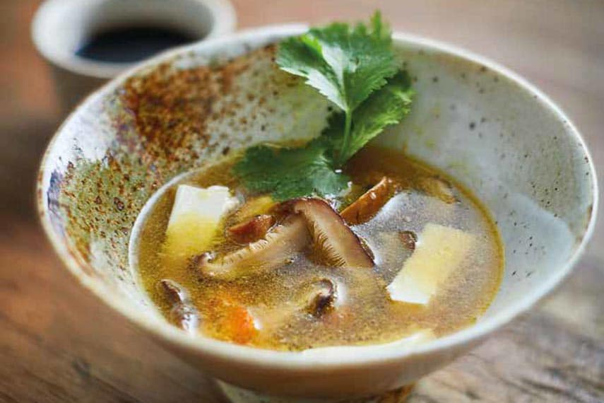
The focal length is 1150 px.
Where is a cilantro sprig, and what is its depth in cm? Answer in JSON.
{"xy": [354, 100], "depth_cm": 33.9}
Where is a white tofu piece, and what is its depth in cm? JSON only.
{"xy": [430, 264], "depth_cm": 31.0}
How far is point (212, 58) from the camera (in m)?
0.351
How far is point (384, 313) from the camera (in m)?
0.296
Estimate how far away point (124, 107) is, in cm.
33.3
